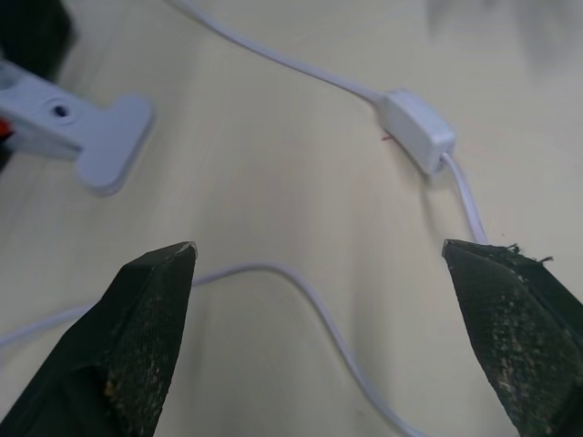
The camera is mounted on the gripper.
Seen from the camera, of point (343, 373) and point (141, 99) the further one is point (141, 99).
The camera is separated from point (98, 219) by 230 millimetres.
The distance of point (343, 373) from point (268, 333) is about 43 millimetres.
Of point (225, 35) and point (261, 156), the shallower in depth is point (261, 156).
